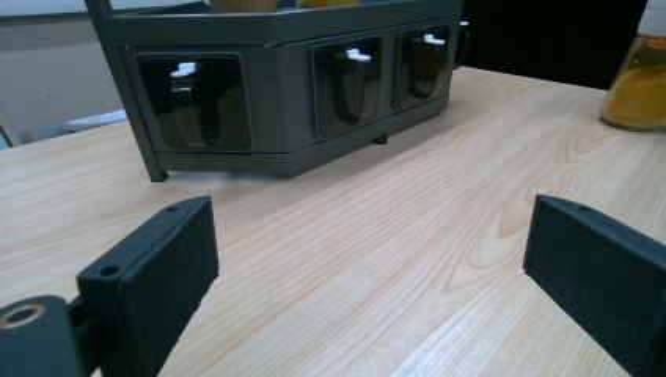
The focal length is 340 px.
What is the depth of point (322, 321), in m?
0.191
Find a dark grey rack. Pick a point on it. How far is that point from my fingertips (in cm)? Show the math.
Where the fingertips would meet: pixel (362, 211), depth ≈ 11.4 cm
Dark grey rack: pixel (289, 87), depth ≈ 27.8 cm
Ahead = object depth - fingertip depth = 27.8 - 11.4 = 16.4 cm
Right of the fingertips ≈ -4.5 cm
Down from the fingertips ≈ -9.0 cm
Distance = sqrt(ahead^2 + right^2 + down^2) = sqrt(16.4^2 + (-4.5)^2 + (-9.0)^2) = 19.2 cm
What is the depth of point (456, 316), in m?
0.192
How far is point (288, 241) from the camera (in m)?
0.252
